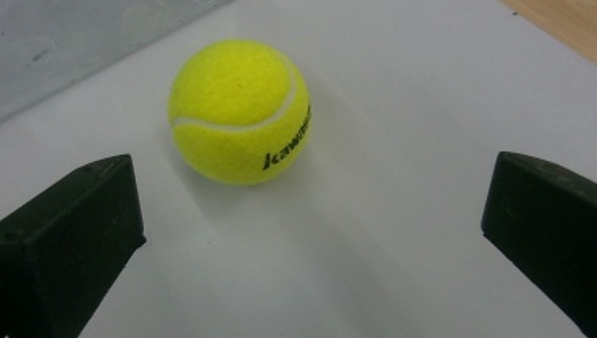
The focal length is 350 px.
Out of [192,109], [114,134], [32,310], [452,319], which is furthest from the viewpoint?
[114,134]

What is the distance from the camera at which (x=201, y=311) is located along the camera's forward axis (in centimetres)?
15.8

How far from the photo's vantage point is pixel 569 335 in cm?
15.9

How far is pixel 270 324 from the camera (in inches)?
6.17

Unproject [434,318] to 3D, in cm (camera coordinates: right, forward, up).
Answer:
(6.2, 16.0, -6.9)

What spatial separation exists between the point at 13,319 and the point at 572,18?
0.357m

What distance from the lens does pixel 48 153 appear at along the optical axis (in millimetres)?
190

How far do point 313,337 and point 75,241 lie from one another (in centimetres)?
12.3

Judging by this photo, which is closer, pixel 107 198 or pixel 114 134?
pixel 107 198

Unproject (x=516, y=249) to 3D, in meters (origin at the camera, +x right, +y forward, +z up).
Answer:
(0.051, 0.082, -0.019)

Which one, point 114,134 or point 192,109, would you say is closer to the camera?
point 192,109

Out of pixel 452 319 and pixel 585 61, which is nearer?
pixel 452 319

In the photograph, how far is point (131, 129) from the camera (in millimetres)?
198

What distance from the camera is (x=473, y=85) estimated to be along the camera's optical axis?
215 mm

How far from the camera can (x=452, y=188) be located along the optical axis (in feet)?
0.611

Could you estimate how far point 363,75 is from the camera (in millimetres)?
217

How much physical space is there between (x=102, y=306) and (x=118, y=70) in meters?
0.141

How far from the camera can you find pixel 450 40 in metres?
0.229

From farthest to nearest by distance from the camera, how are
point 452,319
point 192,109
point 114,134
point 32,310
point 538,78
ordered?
point 538,78, point 114,134, point 452,319, point 192,109, point 32,310

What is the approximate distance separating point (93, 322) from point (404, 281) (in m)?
0.147

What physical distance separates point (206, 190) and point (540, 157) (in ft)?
0.603

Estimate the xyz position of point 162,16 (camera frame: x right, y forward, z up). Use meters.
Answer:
(-0.094, 0.234, 0.105)

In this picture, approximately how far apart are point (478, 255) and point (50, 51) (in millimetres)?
282
